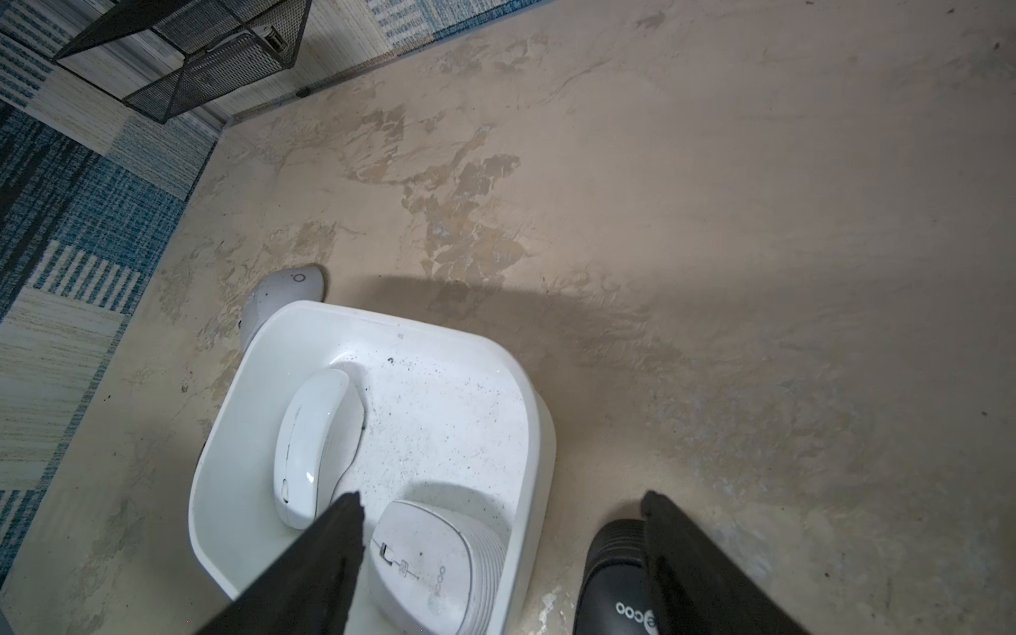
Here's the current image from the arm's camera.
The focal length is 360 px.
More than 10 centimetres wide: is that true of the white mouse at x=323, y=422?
no
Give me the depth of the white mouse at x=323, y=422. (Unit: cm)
around 26.7 centimetres
